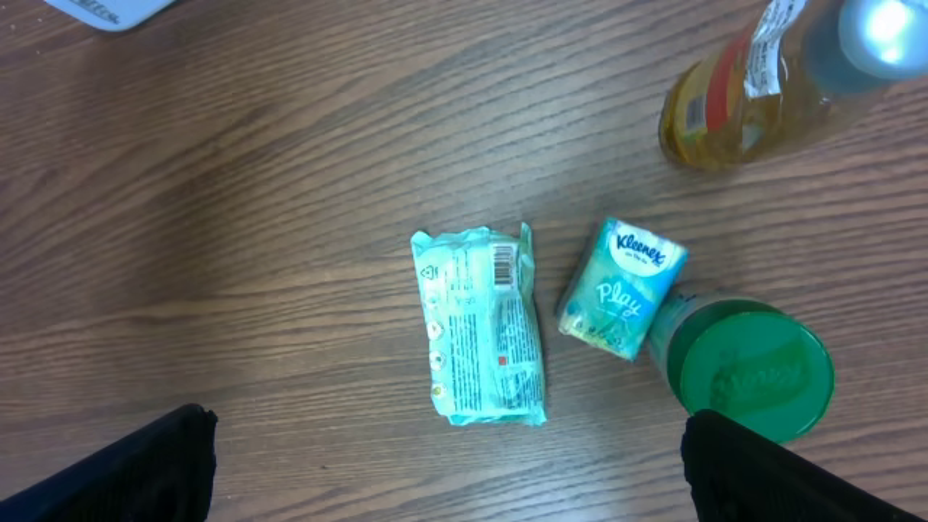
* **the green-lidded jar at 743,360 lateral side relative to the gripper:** Right
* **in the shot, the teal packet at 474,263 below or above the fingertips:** Above
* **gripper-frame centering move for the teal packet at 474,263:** Right 0.3 in / down 2.1 in
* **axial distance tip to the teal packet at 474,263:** 7.6 in
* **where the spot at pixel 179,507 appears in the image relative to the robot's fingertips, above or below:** Below
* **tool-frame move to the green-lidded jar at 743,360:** Right 5.1 in / down 2.3 in / forward 4.1 in
